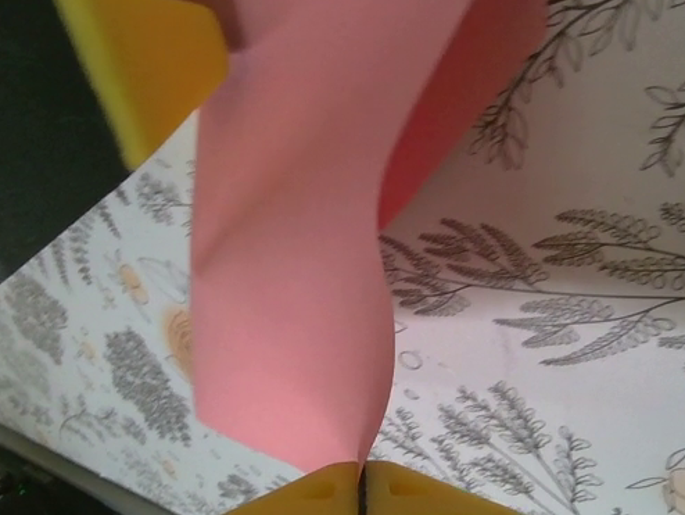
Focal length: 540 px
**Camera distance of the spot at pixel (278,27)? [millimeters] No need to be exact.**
120 mm

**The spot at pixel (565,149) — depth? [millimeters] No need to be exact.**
101 mm

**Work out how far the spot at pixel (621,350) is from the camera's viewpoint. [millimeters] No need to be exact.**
109 mm

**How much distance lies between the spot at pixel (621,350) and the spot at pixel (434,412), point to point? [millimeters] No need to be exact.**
55 mm

